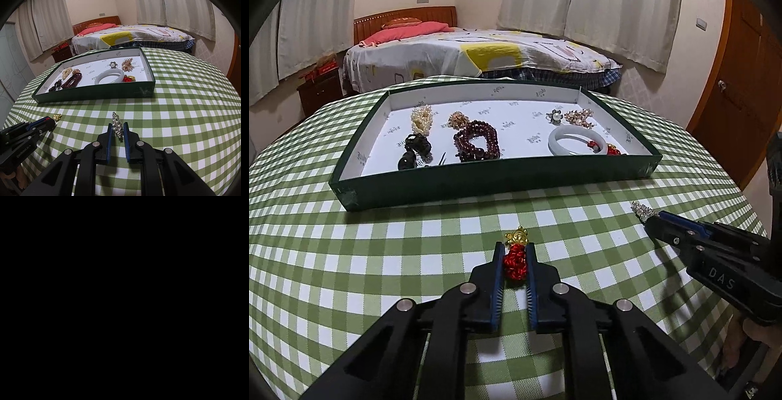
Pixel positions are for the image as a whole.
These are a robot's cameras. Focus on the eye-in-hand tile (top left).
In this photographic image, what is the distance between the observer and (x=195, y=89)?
0.154 meters

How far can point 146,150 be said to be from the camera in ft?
0.217

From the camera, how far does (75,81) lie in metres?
0.224

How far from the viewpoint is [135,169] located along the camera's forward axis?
9.0cm

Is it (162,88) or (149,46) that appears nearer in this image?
(162,88)

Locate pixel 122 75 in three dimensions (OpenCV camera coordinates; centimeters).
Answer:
(1.1, -5.8, 18.5)

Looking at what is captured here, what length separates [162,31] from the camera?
0.699 m

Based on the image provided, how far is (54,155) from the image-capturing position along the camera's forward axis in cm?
11.0

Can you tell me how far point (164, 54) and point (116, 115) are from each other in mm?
306

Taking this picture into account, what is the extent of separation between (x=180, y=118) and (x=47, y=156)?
23.4 centimetres

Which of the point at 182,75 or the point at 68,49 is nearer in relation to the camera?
the point at 182,75

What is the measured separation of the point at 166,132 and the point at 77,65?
14.48 inches

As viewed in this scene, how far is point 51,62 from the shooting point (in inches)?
73.03

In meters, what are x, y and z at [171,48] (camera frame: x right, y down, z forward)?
(0.573, -0.584, 0.717)

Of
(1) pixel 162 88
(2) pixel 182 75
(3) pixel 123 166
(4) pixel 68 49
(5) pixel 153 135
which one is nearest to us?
(3) pixel 123 166

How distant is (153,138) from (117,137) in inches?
1.94

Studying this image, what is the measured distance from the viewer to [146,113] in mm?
140

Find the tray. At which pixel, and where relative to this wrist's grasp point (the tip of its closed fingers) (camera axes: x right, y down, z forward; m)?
(96, 93), offset (-0.038, -0.054, 0.035)

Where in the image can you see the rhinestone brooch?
(117, 126)
